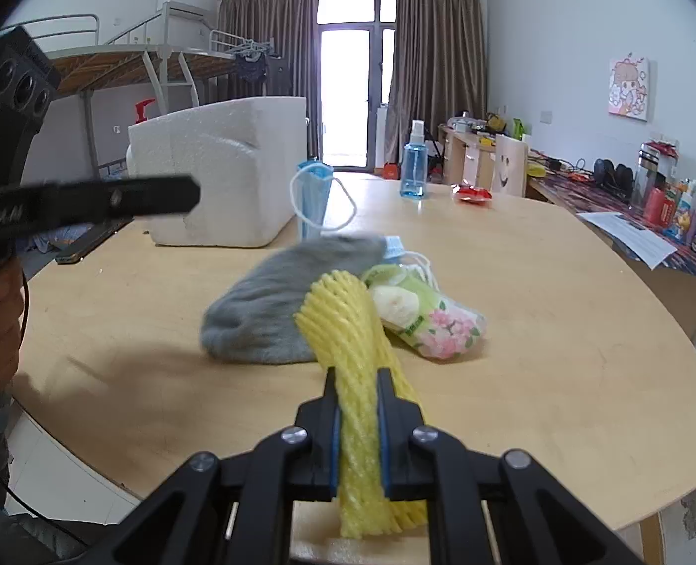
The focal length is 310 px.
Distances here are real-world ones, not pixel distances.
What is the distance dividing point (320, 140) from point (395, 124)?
0.975 m

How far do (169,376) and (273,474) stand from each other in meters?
0.152

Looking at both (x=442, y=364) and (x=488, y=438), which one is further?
(x=442, y=364)

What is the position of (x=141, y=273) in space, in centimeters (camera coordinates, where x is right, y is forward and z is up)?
(-23.3, 28.7, 1.4)

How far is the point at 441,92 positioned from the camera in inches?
115.00

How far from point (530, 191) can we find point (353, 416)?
3.204 feet

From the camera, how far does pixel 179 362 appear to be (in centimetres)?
18.3

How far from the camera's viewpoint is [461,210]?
43.9 cm

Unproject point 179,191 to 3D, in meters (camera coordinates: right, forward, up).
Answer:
(-0.074, 0.116, 0.041)

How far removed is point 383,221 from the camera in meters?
0.384

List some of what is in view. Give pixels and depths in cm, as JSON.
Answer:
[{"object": "blue spray bottle", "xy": [414, 163], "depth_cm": 45.2}, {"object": "blue face mask", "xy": [313, 197], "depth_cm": 22.9}, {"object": "red packet", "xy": [472, 194], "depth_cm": 45.5}, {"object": "wooden table", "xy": [555, 356], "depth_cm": 18.4}, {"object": "white foam box", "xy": [223, 178], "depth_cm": 28.0}, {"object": "floral tissue pack", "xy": [437, 326], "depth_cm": 18.0}]

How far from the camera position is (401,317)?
18.5 centimetres

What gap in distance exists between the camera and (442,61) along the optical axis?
271.3cm

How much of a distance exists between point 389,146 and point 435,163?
2.764 feet

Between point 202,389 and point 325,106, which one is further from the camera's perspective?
point 325,106

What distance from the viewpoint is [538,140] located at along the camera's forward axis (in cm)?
168.1

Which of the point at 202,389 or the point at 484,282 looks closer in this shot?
the point at 202,389

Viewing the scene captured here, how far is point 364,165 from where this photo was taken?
3759 millimetres
